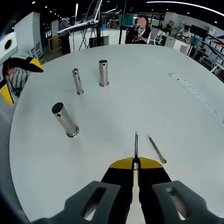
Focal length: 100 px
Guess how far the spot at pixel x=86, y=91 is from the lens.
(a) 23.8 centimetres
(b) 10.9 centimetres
a
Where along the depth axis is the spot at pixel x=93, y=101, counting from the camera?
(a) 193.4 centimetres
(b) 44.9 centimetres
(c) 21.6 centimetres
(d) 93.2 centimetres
c
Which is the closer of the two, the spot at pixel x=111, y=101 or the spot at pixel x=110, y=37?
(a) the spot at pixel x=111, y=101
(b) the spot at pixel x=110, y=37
a
